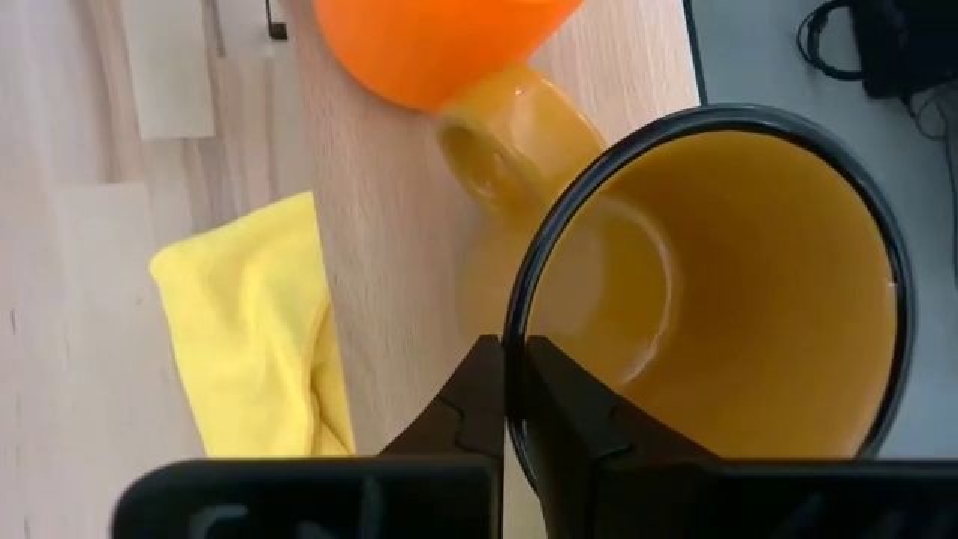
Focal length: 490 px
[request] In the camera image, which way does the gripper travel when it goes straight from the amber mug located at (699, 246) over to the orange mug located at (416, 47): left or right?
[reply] Left
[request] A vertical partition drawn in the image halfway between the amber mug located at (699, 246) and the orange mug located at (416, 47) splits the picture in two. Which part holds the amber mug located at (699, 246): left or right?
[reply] Right
